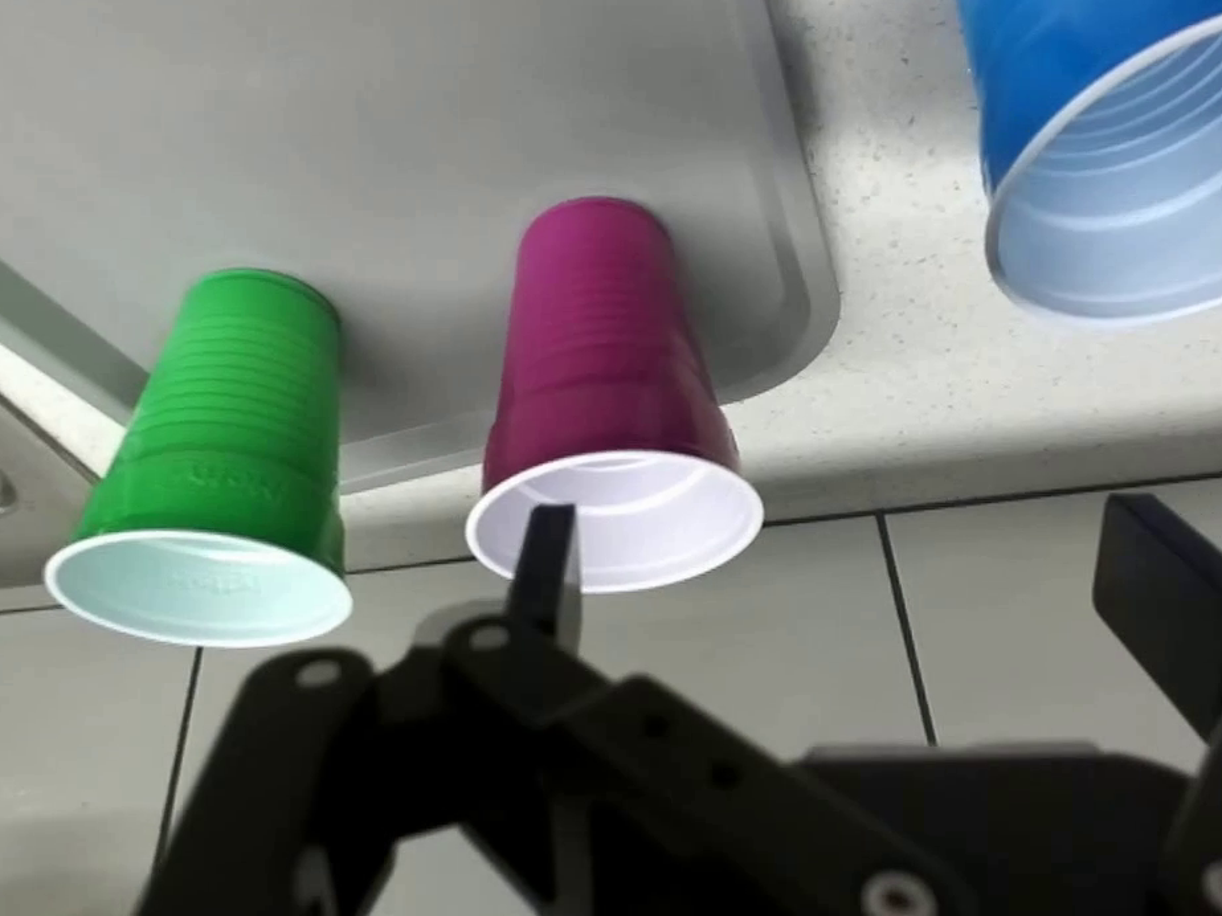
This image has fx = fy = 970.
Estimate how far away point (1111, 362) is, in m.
0.461
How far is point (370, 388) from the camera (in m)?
0.428
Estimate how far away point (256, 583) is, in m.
0.366
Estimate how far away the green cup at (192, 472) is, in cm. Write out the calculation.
True size: about 12.8 cm
Opposite edges: (185, 296), (200, 644)
Size in pixels = sqrt((200 - 185)^2 + (644 - 296)^2) = 348 px
Depth = focal length * true size / size in pixels = 970 * 12.8 / 348 = 35.7 cm
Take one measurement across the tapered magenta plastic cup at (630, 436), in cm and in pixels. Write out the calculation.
True size: about 13.0 cm
Opposite edges: (601, 592), (669, 235)
Size in pixels = sqrt((669 - 601)^2 + (592 - 235)^2) = 363 px
